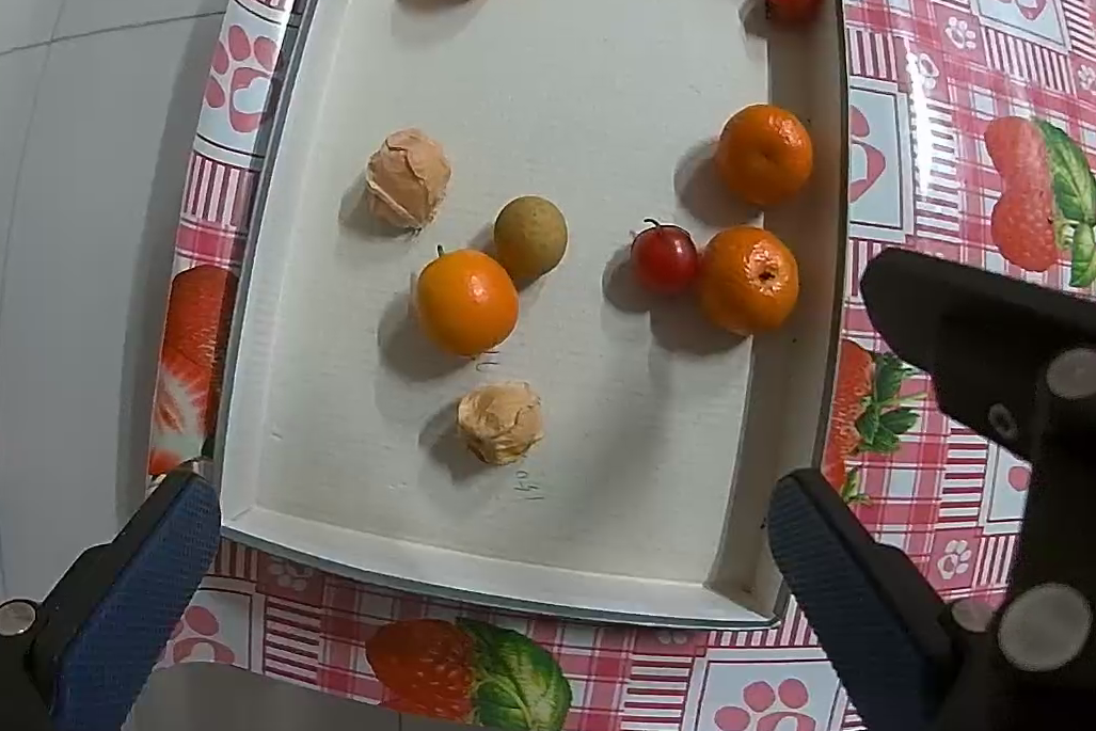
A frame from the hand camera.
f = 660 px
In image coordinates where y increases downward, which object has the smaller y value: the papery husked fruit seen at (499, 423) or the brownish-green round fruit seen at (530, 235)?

the brownish-green round fruit

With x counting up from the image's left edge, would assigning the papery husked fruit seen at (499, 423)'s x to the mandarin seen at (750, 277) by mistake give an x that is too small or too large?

too small

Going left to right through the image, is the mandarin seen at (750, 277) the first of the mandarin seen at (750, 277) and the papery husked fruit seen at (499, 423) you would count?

no

